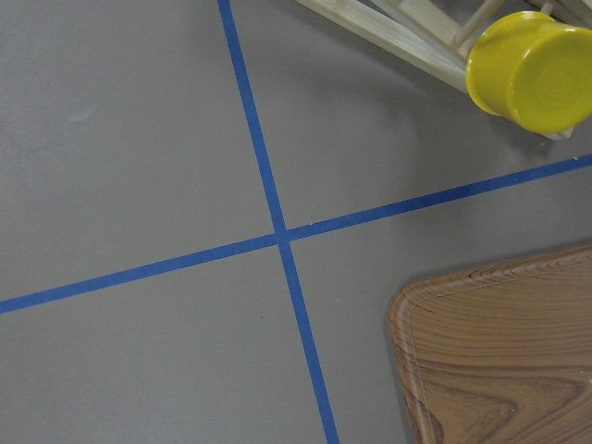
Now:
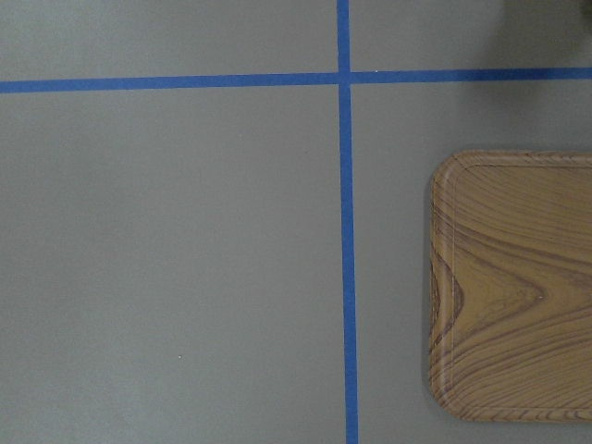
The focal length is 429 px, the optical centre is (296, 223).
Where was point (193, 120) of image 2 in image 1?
[145, 311]
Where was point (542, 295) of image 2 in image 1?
[514, 408]
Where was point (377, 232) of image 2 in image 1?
[347, 378]
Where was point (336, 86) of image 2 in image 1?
[276, 247]
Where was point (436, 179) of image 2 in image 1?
[390, 319]
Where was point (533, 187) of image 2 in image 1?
[482, 307]
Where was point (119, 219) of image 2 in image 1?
[94, 425]
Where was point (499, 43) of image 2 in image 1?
[419, 171]
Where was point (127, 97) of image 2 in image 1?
[74, 303]
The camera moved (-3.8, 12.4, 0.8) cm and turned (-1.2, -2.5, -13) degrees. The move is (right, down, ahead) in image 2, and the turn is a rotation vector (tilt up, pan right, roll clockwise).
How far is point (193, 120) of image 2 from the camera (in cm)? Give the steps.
Same point in image 1: (145, 311)
Lens distortion: small
With the camera's turn undone = (145, 311) rotated by (1.2, 2.5, 13) degrees = (152, 267)
Disparity in y = 267 - 120 = 147 px
Pixels from centre = 267 - 223 = 44 px
Depth = (focal length × move down - pixels from centre × move ahead) / disparity = (429 × 12.4 - 44 × 0.8) / 147 = (5319.6 - 35.2) / 147 = 5284.4 / 147 = 35.9 cm
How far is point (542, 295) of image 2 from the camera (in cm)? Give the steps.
Same point in image 1: (514, 408)
Lens distortion: small
With the camera's turn undone = (514, 408) rotated by (1.2, 2.5, 13) degrees = (488, 448)
Disparity in y = 448 - 295 = 153 px
Pixels from centre = 448 - 223 = 225 px
Depth = (focal length × move down - pixels from centre × move ahead) / disparity = (429 × 12.4 - 225 × 0.8) / 153 = (5319.6 - 180) / 153 = 5139.6 / 153 = 33.6 cm
